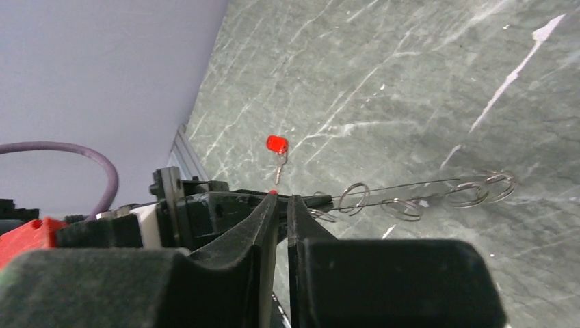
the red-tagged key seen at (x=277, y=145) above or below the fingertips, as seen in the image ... above
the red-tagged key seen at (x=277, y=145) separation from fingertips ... 29.4 centimeters
